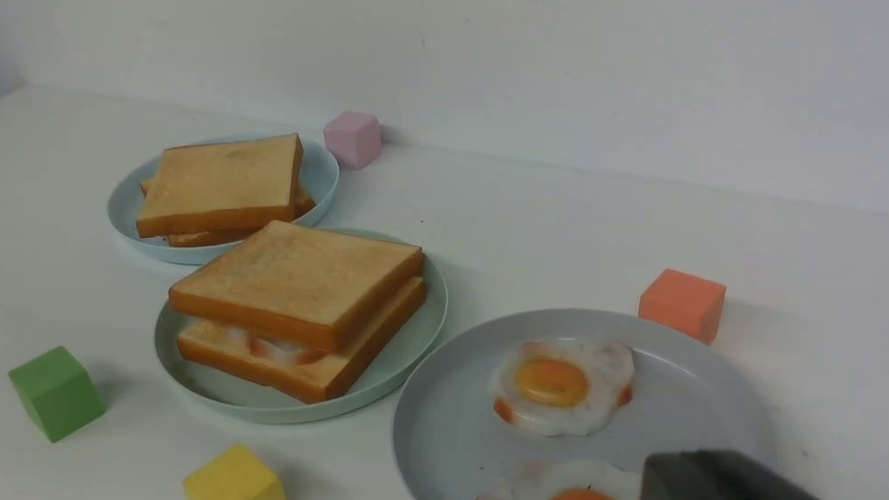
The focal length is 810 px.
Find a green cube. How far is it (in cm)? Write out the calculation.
Pixel: (54, 386)
Opposite edges: (37, 357), (77, 428)
Span in the image = √((77 − 37)² + (428 − 357)²) = 81 px
True span ≈ 4.8 cm
Distance = focal length × true span ÷ span in the image = 810 × 4.8 ÷ 81 = 48.0 cm
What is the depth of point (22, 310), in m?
0.589
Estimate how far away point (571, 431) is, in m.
0.426
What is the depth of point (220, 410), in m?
0.465
